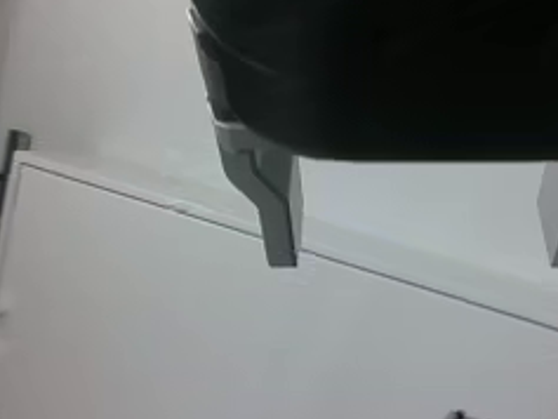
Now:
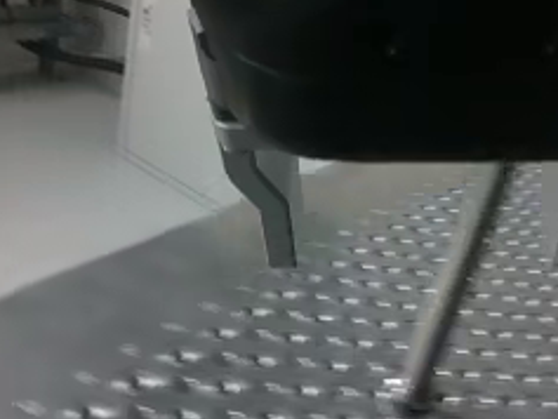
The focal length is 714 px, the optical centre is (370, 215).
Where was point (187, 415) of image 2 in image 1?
out of view
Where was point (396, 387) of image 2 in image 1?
out of view
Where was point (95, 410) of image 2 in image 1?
out of view
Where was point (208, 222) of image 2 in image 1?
out of view
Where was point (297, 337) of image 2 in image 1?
out of view
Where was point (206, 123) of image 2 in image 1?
out of view
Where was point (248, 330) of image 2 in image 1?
out of view
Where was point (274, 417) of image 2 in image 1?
out of view
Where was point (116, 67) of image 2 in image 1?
out of view
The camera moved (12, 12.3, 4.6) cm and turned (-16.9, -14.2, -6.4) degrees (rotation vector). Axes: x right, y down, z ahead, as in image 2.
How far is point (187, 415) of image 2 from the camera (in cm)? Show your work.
Same point in image 1: out of view, so can't triangulate
Depth by eye ≈ 23.4 cm
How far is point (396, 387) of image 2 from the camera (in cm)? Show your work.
Same point in image 1: out of view, so can't triangulate
Depth by eye ≈ 26.9 cm
